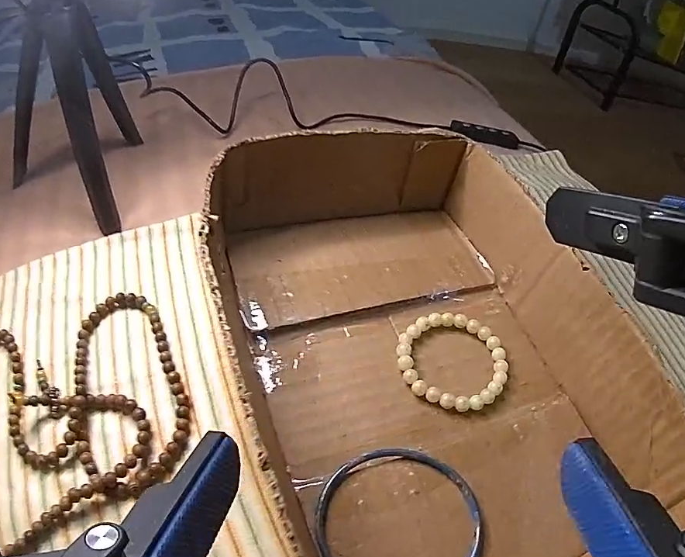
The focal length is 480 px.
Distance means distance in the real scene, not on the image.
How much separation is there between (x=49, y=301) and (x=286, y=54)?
43.3 cm

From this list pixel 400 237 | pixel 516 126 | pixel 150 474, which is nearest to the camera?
pixel 150 474

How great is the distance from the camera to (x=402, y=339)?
0.243m

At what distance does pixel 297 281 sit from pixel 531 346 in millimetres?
137

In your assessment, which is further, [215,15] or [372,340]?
[215,15]

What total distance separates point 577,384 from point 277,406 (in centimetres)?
15.5

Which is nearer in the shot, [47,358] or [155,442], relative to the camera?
[155,442]

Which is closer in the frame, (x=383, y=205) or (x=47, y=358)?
(x=47, y=358)

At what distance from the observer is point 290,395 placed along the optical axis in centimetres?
21.6

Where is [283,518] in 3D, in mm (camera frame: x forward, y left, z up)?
(124, 18, -68)

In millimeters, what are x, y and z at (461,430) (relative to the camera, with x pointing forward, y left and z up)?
(212, -55, -72)

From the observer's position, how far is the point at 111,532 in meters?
0.070

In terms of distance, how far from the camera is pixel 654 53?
1.484m

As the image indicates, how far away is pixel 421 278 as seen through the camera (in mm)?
274

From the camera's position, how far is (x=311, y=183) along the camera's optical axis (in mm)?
282

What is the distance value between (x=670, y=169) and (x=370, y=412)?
152.6 cm

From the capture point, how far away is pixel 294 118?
1.333ft

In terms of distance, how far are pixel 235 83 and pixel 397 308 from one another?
32.4 cm

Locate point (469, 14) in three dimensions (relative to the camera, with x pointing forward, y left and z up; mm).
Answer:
(1648, -475, 1062)

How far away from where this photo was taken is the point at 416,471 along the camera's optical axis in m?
0.194

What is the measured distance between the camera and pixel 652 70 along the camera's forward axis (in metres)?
1.861

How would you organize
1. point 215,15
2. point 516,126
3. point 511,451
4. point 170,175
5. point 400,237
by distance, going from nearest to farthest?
point 511,451, point 400,237, point 170,175, point 516,126, point 215,15

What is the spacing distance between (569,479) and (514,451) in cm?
11.8
